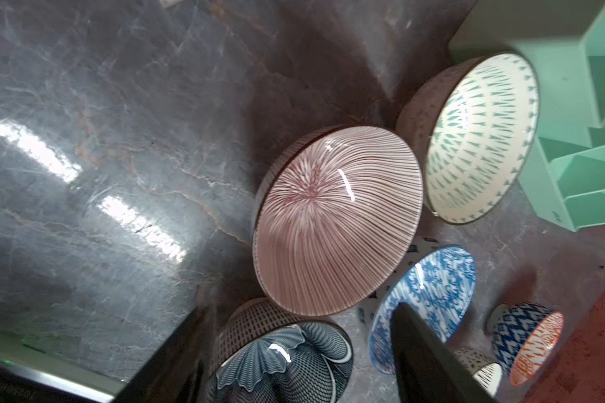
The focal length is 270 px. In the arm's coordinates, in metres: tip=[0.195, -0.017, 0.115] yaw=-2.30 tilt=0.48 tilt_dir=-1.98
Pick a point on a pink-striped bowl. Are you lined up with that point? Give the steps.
Pink-striped bowl: at (341, 193)
Where the gripper would land: (232, 194)
Offset right in the image ~ 0.078 m
Offset up in the image ~ -0.009 m
Image right, in the arm's axes = (cos(yaw), sin(yaw)) = (cos(-2.30), sin(-2.30)) = (-0.666, -0.746)
Image up, in the arm's axes = (-sin(yaw), cos(yaw)) = (0.746, -0.666)
Move = offset right * image right + offset up * image up = 0.078 * (-0.666, -0.746) + (-0.009) * (0.746, -0.666) = (-0.059, -0.052) m
Target = tip + move = (0.195, -0.017) + (-0.059, -0.052) = (0.136, -0.069) m
Distance to move = sqrt((-0.059)**2 + (-0.052)**2) = 0.079 m
Lined up (within 0.02 m)? 0.079 >= 0.02, so no
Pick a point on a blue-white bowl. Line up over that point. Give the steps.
Blue-white bowl: at (432, 280)
Where the gripper would land: (232, 194)
Offset right in the image ~ 0.184 m
Offset up in the image ~ -0.113 m
Image right, in the arm's axes = (cos(yaw), sin(yaw)) = (cos(-2.30), sin(-2.30)) = (-0.666, -0.746)
Image up, in the arm's axes = (-sin(yaw), cos(yaw)) = (0.746, -0.666)
Move = offset right * image right + offset up * image up = 0.184 * (-0.666, -0.746) + (-0.113) * (0.746, -0.666) = (-0.207, -0.062) m
Target = tip + move = (0.195, -0.017) + (-0.207, -0.062) = (-0.012, -0.079) m
Distance to move = sqrt((-0.207)**2 + (-0.062)**2) = 0.216 m
Lined up before moving (within 0.02 m)? 0.216 >= 0.02, so no
